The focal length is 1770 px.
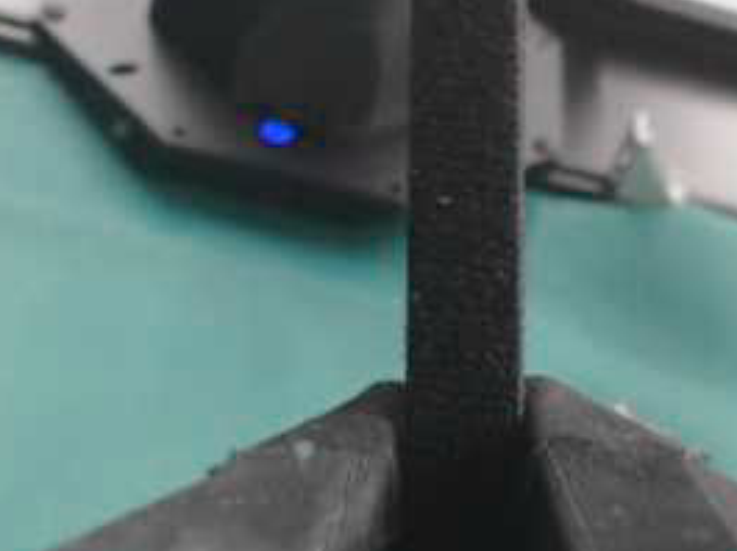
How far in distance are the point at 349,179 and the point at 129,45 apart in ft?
0.32

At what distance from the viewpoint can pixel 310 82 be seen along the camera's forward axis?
630 millimetres

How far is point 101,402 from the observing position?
1.733ft

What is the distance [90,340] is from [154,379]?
0.080 feet

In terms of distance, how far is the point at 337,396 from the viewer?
0.56 meters

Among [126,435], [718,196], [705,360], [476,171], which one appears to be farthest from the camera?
[718,196]

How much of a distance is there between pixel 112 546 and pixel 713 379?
0.53 meters

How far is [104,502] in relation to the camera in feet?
1.63

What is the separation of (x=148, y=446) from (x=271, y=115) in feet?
0.53

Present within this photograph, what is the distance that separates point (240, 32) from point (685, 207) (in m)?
0.18

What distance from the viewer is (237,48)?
24.90 inches

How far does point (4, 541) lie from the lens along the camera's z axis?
1.566ft

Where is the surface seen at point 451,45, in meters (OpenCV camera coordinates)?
(0.007, -0.020, 0.154)

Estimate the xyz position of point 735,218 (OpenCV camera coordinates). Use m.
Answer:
(0.145, -0.023, 0.695)

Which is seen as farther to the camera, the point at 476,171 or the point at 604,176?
the point at 604,176

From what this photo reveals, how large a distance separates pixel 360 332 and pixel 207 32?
13.1cm

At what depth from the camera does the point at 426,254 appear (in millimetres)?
151

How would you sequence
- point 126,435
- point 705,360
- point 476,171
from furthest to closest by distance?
point 705,360 > point 126,435 > point 476,171

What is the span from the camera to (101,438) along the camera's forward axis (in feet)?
1.70

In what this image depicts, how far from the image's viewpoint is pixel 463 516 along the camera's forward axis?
147mm

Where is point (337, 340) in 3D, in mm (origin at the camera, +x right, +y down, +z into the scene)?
(-10, 21, 579)

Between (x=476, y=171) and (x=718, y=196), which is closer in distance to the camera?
(x=476, y=171)

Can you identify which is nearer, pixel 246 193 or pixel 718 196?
pixel 246 193
